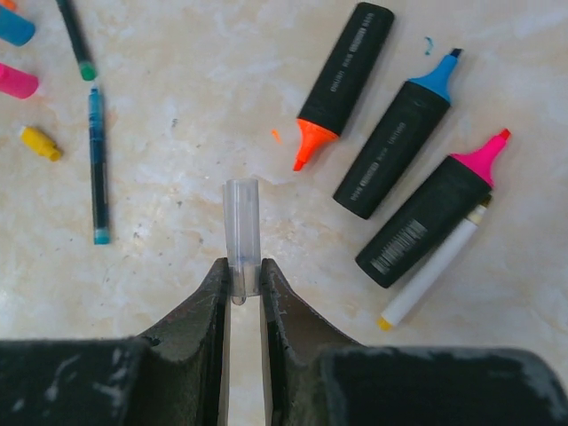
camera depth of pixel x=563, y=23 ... 200 mm.
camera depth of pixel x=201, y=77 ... 256 mm.
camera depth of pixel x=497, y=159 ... 205 mm.
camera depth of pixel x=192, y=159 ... 255 mm.
